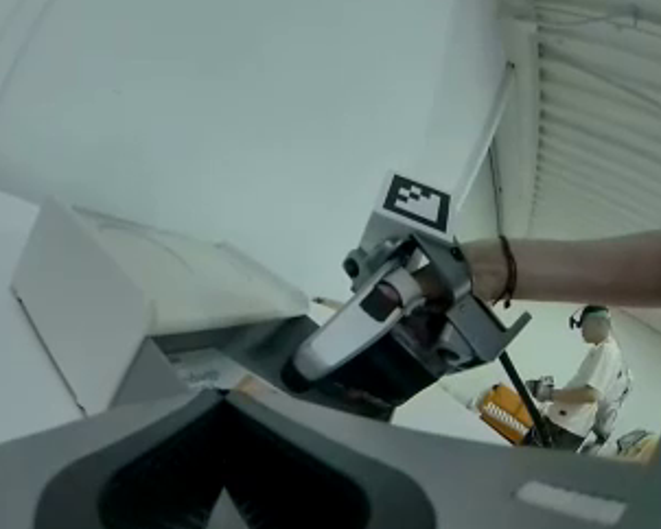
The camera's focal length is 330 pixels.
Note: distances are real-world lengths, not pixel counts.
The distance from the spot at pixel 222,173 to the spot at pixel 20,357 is 573 mm.
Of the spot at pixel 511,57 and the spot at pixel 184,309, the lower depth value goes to the spot at pixel 184,309.
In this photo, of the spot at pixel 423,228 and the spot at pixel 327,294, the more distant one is the spot at pixel 327,294.
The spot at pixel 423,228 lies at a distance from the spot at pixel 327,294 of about 1017 mm.
